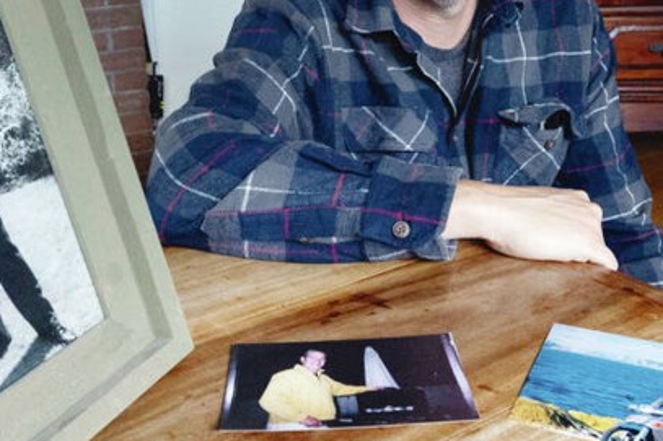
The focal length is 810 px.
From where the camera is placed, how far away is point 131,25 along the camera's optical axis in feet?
8.41

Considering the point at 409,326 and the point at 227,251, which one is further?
the point at 227,251

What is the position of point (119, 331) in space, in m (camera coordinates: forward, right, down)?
(0.55, -0.15, 0.08)

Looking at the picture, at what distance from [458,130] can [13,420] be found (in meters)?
0.87

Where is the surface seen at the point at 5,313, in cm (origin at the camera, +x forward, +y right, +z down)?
(46, -19, 6)

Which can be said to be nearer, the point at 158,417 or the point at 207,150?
the point at 158,417

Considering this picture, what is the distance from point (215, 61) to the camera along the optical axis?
1.08m

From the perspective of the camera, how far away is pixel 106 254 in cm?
55

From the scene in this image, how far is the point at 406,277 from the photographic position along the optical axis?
77cm

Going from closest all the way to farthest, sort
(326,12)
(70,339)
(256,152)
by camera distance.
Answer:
(70,339)
(256,152)
(326,12)

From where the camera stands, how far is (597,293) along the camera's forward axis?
2.43 ft

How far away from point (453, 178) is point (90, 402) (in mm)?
448

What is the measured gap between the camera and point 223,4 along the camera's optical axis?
2971 mm

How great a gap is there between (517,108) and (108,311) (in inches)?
30.6

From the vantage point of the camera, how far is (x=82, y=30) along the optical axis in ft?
1.82

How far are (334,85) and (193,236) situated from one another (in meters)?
0.38

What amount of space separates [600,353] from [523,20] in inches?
27.0

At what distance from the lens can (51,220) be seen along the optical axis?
20.1 inches

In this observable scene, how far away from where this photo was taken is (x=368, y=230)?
799mm

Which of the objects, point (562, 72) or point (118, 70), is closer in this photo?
point (562, 72)

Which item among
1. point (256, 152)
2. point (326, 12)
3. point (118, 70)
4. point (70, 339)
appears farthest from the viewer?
point (118, 70)

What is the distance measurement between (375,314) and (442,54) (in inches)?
25.3

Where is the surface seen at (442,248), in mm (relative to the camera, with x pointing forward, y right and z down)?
(803, 100, 26)
